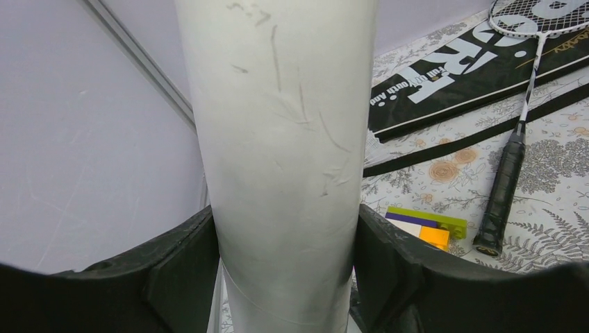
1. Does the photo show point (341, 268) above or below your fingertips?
Below
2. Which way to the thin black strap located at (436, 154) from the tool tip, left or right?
Right
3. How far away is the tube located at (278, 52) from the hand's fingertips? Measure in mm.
Approx. 90mm
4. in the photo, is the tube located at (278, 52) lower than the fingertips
No
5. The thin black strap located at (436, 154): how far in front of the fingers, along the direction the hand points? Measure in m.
Approx. 0.236m
